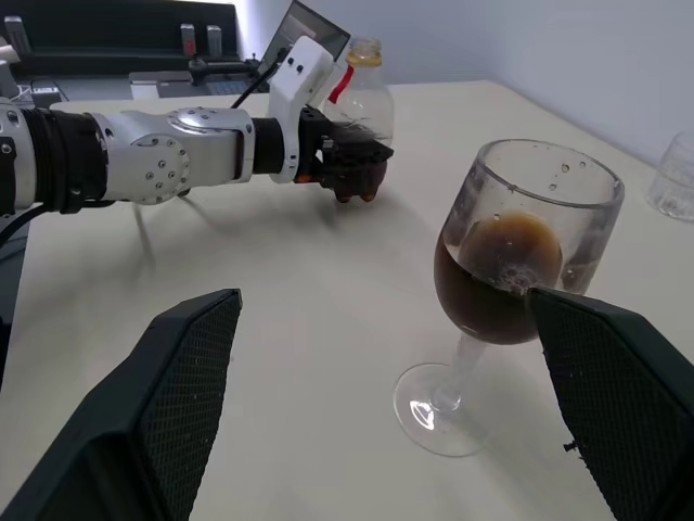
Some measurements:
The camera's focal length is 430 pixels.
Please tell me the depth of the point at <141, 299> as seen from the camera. Approximately 0.331 m.
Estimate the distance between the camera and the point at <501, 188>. Roughly 0.167 m from the viewpoint.
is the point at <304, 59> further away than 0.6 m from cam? no
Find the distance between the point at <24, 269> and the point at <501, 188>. It's about 0.363 m.
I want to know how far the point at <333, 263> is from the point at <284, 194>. Just about 0.115 m.
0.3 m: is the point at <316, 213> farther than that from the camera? yes
